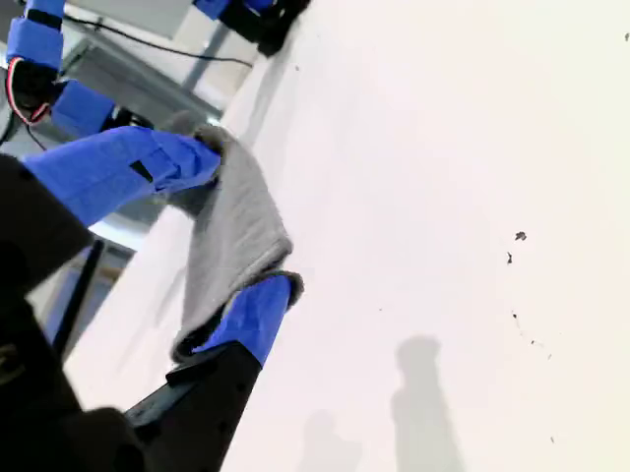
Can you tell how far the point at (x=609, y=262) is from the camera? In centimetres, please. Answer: About 13.2 cm.
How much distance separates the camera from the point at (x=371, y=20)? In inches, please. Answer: Maybe 15.7 in.
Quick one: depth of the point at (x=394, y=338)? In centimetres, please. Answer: 19.0 cm.
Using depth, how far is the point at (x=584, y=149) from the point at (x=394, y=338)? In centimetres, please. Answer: 10.1 cm
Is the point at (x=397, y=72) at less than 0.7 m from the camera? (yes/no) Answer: yes
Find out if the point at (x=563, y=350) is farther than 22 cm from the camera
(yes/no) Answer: no
